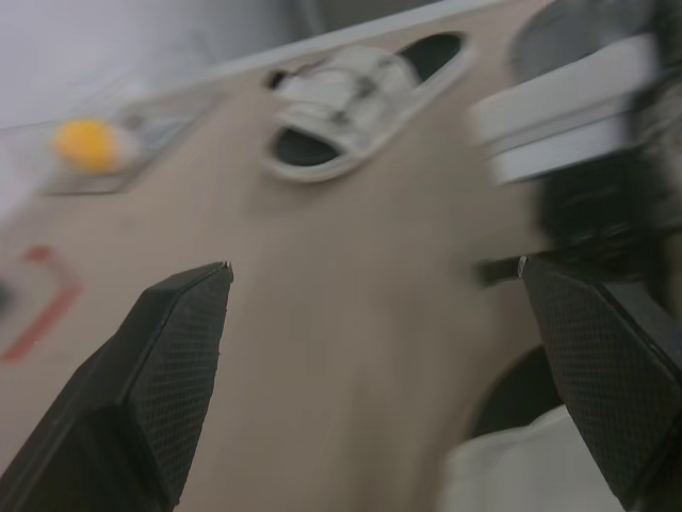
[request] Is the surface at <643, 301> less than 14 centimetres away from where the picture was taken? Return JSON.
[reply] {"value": true}
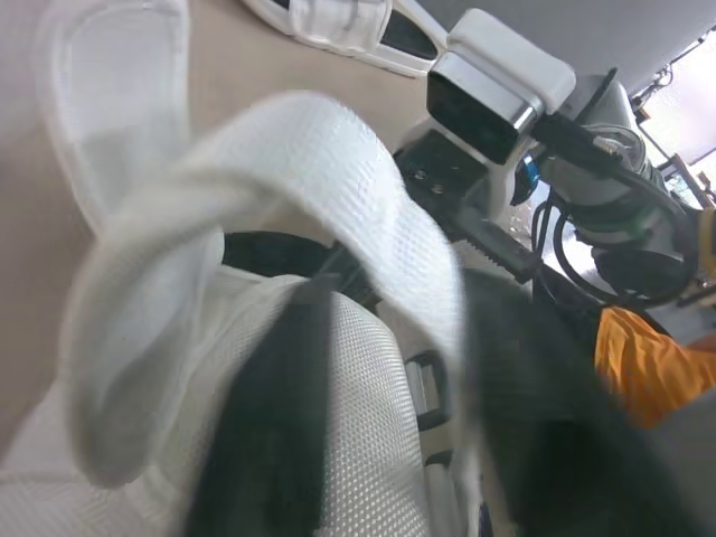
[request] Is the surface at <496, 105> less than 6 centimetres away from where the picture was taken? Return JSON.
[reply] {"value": false}
